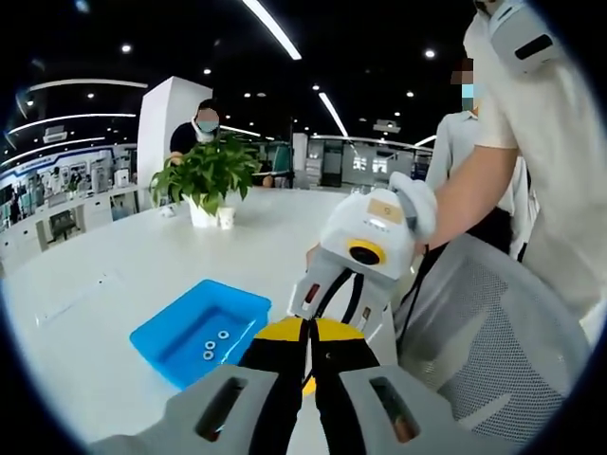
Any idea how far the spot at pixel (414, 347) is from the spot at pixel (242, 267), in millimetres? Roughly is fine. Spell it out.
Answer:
Three hundred eighty-five millimetres.
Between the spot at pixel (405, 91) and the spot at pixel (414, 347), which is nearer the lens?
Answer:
The spot at pixel (414, 347).
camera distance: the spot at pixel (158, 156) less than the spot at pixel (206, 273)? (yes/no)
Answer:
No.
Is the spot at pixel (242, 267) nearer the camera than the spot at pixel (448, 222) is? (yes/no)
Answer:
No.
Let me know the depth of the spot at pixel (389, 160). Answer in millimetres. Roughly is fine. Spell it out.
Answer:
Four thousand six hundred twenty-six millimetres.
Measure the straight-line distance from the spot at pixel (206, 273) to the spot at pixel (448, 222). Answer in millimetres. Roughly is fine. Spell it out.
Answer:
Four hundred thirty-nine millimetres.
